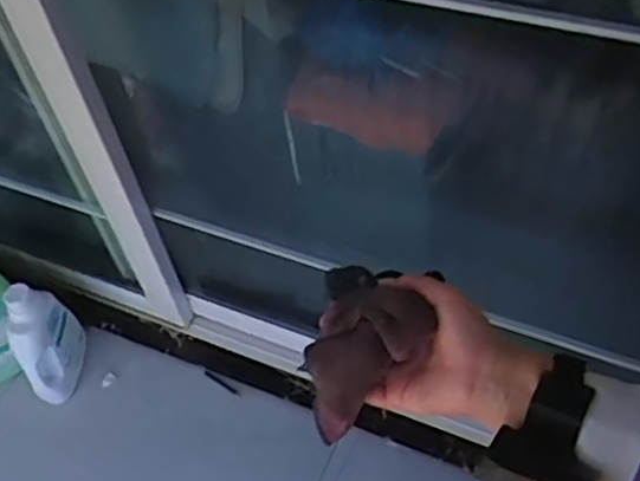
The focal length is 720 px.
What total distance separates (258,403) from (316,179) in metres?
0.544

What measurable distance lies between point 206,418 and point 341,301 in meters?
1.277

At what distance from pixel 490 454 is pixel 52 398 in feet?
4.900

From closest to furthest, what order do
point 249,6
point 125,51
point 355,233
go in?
point 249,6
point 125,51
point 355,233

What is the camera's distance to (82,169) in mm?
1427

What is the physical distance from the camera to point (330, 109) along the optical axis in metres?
1.554

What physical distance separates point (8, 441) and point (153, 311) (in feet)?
1.583

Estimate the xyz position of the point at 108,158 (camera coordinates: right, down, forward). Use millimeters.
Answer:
(-392, -151, 1326)

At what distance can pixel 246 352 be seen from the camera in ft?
5.882

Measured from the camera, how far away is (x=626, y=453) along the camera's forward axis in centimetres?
46.4

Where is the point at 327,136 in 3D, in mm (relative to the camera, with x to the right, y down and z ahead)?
(15, -218, 1506)

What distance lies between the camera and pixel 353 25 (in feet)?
4.097

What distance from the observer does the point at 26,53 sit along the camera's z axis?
1.146 m

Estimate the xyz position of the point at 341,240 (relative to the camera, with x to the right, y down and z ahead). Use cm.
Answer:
(5.9, 0.0, 198.2)

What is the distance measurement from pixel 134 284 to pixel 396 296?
137.8 centimetres

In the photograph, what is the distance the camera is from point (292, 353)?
1.741m

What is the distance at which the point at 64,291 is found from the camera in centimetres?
190.2

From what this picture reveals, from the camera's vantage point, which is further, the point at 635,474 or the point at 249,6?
the point at 249,6

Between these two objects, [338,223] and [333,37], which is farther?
[338,223]

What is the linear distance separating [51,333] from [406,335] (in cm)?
134.5

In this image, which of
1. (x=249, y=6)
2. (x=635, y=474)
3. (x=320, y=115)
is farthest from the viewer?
(x=320, y=115)

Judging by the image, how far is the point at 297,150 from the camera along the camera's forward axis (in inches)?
63.05

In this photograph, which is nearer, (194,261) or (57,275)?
(194,261)
